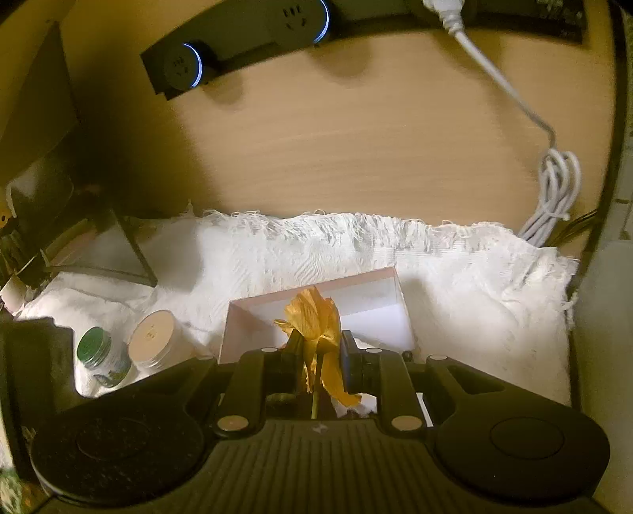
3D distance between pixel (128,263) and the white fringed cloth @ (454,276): 44.6 centimeters
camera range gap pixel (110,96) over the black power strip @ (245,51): 8.2 centimeters
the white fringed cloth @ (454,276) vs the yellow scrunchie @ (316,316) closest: the yellow scrunchie
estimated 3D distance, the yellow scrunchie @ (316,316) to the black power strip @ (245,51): 29.0 centimeters
